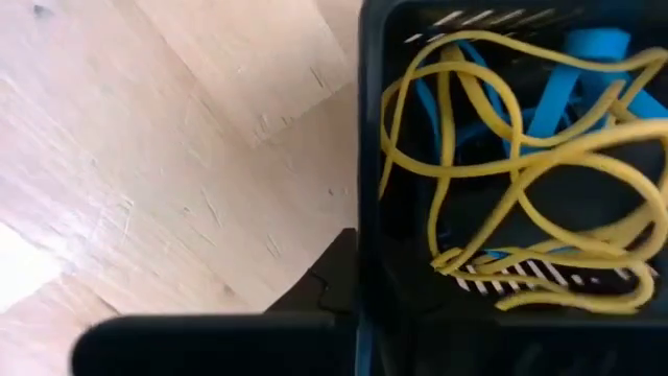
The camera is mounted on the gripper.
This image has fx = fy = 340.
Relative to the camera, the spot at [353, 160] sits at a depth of 0.131 meters.
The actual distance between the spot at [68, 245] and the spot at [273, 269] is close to 0.082 meters.
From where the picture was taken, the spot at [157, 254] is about 0.140 meters away.
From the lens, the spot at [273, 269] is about 0.148 meters away.
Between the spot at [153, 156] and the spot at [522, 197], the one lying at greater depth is the spot at [153, 156].
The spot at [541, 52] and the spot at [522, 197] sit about 0.042 meters from each other.
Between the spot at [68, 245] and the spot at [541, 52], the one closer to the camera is the spot at [541, 52].
